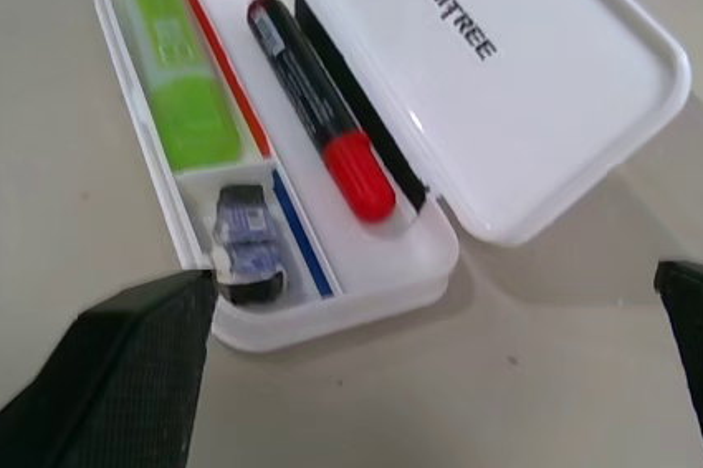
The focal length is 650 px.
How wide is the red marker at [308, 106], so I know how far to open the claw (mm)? About 19mm across.
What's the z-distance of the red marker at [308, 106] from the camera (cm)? I'd estimate 25.7cm.
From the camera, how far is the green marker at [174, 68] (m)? About 0.252m.
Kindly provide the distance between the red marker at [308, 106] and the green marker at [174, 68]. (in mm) Close to 53mm.
